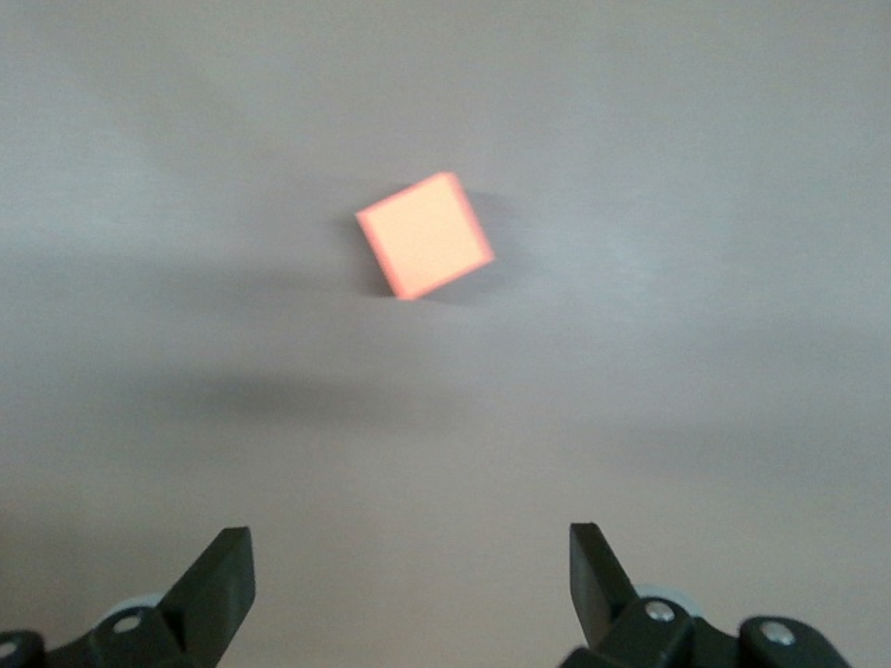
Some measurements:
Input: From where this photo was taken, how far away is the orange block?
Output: 33.0 centimeters
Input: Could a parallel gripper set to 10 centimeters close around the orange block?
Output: yes
